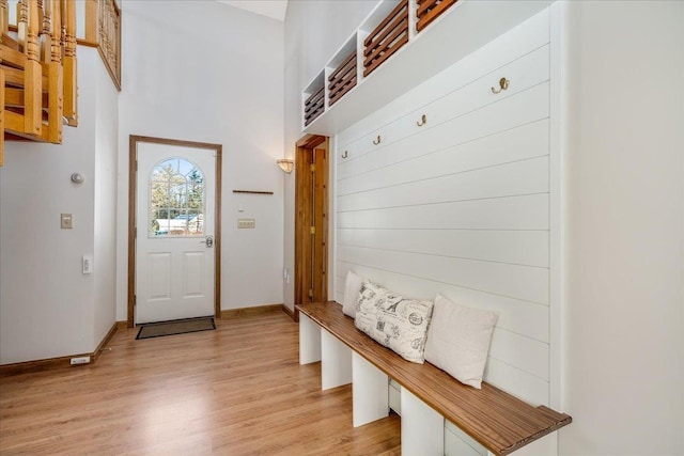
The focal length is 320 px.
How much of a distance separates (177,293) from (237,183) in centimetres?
154

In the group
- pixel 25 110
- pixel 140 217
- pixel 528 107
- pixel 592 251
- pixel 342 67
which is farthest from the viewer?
pixel 140 217

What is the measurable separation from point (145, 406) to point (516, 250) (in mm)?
2416

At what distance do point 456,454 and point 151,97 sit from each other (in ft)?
14.6

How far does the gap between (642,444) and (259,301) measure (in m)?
3.90

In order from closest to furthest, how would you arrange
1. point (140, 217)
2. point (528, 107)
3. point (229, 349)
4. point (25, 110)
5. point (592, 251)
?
1. point (592, 251)
2. point (528, 107)
3. point (25, 110)
4. point (229, 349)
5. point (140, 217)

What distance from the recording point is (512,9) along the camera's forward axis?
119 cm

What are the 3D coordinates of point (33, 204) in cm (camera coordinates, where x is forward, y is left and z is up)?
(259, 251, 19)

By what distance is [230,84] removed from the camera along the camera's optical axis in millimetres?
4125

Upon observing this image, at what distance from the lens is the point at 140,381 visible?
95.5 inches

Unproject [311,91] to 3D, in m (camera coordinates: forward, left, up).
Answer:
(2.90, 0.28, 1.25)

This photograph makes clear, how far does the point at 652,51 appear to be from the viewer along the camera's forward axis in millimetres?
935

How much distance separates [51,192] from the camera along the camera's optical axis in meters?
2.62

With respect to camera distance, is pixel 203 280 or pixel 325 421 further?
pixel 203 280

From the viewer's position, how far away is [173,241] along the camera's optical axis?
3.83 m

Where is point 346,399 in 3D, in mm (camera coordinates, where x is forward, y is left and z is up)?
(2176, -33, -1178)

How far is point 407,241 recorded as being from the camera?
78.2 inches

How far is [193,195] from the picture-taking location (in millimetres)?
3941

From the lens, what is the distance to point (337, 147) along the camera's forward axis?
292 centimetres

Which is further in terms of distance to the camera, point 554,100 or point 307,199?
point 307,199

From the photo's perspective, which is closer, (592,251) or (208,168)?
(592,251)

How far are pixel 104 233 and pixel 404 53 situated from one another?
3.12 meters

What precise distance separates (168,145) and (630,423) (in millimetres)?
4386
